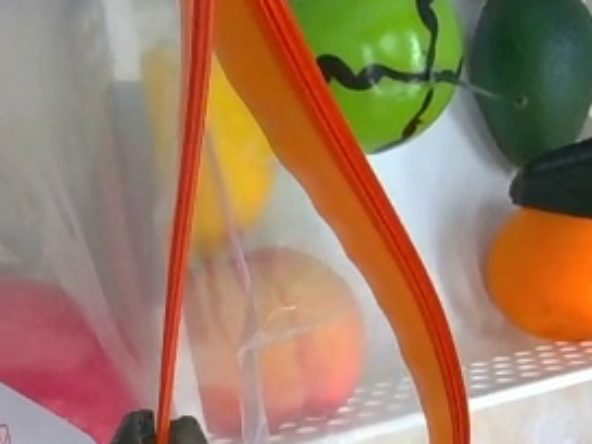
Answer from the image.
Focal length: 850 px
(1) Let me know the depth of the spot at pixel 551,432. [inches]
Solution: About 19.4 in
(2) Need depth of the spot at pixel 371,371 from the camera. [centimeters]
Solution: About 36.4 cm
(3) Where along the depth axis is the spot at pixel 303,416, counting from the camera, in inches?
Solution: About 13.1 in
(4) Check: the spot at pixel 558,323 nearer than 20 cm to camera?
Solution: No
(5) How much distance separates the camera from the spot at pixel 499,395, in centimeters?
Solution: About 36.5 cm
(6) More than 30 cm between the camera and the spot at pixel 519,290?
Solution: Yes
